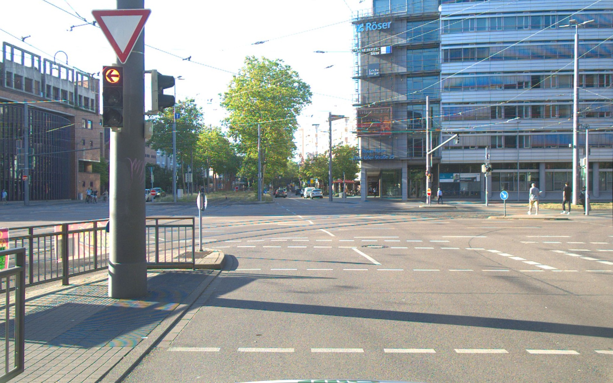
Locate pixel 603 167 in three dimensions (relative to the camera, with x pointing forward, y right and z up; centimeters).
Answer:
(5986, 3389, 234)

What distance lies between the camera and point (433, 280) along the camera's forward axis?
893 centimetres

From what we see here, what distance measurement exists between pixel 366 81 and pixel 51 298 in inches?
2360

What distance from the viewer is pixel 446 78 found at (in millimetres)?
60558

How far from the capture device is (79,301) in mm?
7100

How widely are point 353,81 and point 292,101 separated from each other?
8.33 meters

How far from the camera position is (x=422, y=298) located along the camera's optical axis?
743cm

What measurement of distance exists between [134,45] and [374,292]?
491 cm

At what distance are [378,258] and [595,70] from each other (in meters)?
58.4

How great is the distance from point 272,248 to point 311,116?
639 inches

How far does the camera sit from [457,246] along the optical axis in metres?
14.3

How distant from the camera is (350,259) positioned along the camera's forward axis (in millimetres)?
11517

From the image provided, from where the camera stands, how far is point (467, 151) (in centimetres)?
6003

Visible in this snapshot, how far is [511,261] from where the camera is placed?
37.7 feet

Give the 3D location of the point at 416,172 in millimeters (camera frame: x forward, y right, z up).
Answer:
(67900, 13801, 1997)

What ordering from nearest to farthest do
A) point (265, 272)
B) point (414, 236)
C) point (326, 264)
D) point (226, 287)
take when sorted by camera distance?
1. point (226, 287)
2. point (265, 272)
3. point (326, 264)
4. point (414, 236)

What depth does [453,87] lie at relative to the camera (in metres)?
60.5

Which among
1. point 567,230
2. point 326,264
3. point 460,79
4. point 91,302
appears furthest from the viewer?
point 460,79

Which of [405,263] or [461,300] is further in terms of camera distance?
[405,263]

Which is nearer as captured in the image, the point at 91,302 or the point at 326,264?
the point at 91,302

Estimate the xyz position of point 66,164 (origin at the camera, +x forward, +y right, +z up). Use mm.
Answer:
(76777, -36525, 3342)

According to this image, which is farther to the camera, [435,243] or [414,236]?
[414,236]

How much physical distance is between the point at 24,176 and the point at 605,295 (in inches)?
2499
